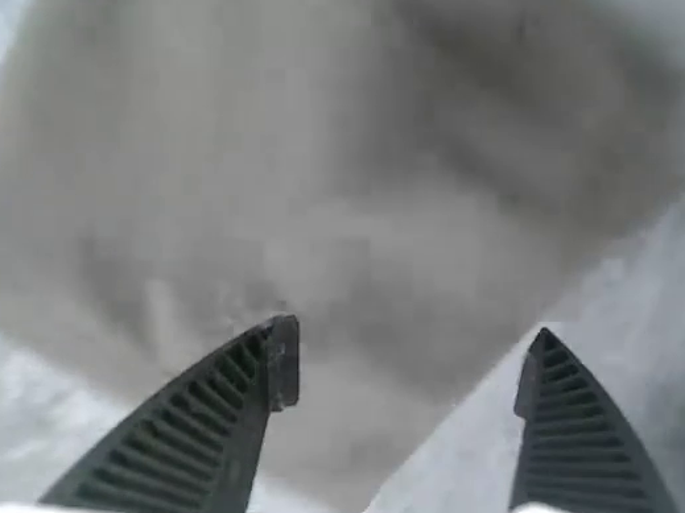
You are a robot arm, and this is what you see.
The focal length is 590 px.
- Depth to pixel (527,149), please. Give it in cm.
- The depth is 17.0 cm.
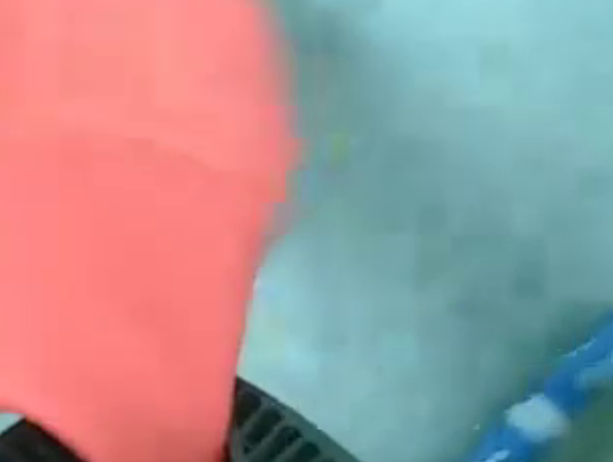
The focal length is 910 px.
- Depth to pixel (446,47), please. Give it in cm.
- The depth is 29.9 cm.
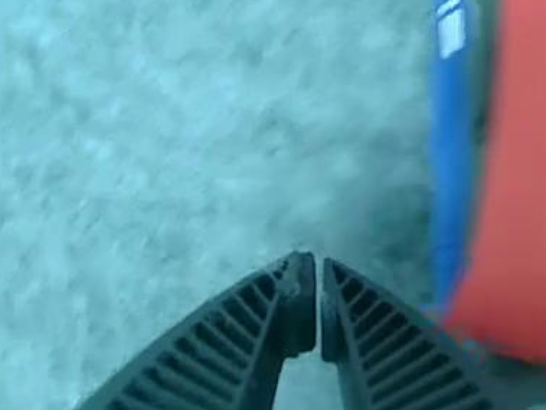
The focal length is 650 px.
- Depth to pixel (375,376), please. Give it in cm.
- The depth is 9.9 cm.
